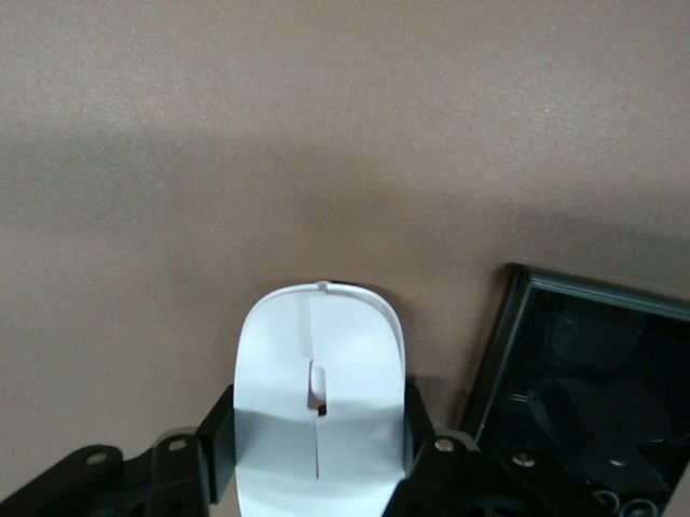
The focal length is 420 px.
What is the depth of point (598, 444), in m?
0.134
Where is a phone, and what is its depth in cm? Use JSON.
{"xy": [582, 400], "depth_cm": 13.2}
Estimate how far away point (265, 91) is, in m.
0.128
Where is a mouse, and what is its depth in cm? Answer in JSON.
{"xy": [319, 404], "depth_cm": 13.3}
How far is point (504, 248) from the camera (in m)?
0.137
